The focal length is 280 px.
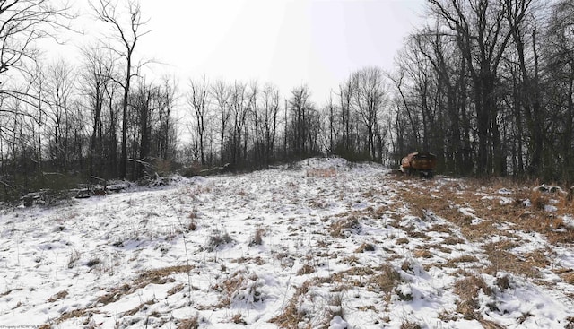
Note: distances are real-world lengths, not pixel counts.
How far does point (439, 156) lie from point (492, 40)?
24.8 feet

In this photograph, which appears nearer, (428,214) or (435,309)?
(435,309)

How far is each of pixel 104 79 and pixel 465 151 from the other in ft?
93.9

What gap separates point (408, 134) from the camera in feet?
125

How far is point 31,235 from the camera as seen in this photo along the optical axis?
7.26 m

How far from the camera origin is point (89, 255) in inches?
224

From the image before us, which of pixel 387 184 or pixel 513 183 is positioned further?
pixel 387 184

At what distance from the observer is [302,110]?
146 ft

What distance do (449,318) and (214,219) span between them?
625 cm

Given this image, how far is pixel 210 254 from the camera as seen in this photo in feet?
18.0

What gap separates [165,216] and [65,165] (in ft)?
20.8

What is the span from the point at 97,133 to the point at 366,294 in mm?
34854

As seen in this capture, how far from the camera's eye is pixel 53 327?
3.29 metres

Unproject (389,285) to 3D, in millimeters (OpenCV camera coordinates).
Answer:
(1403, 1654, 3768)

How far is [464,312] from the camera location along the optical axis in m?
3.09

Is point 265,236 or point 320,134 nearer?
point 265,236

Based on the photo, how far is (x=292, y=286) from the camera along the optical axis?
397cm

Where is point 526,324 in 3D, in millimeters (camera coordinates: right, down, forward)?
(2450, 1645, 2826)

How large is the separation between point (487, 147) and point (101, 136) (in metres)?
34.5

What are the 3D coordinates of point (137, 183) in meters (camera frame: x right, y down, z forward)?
(-9.34, 1.18, 17.25)

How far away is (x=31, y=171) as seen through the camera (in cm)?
1296

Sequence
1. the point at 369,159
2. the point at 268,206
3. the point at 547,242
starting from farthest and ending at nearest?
the point at 369,159 > the point at 268,206 > the point at 547,242

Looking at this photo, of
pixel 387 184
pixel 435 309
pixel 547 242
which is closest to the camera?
pixel 435 309
